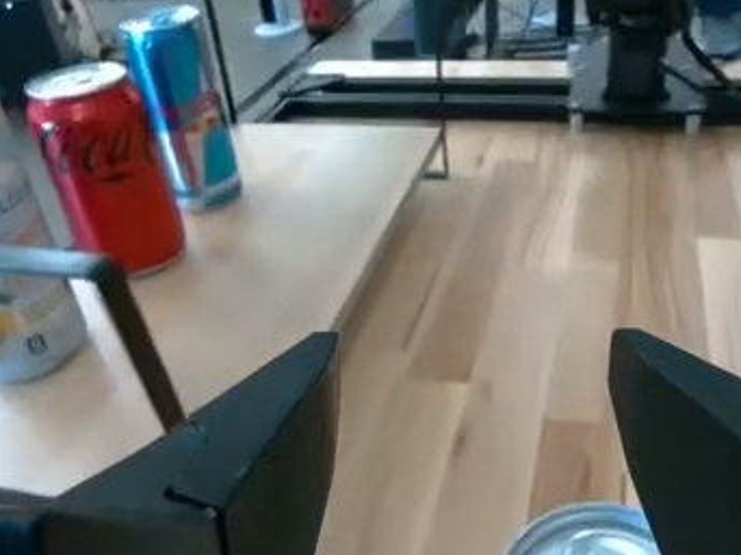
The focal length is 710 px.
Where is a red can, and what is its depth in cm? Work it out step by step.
Pixel: (89, 120)
Edge pixels: (57, 186), (158, 152)
Size in pixels = √((158 − 57)² + (186 − 152)²) = 107 px
Real size ≈ 5.9 cm
Distance from the camera = focal length × real size / size in pixels = 710 × 5.9 / 107 = 39.1 cm
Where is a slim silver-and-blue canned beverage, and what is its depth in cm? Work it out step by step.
Pixel: (165, 42)
Edge pixels: (156, 12), (210, 207)
Size in pixels = √((210 − 156)² + (207 − 12)²) = 202 px
Real size ≈ 13.8 cm
Distance from the camera = focal length × real size / size in pixels = 710 × 13.8 / 202 = 48.5 cm
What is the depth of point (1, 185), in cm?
31.6
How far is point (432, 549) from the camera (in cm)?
31.4
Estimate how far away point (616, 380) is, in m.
0.105
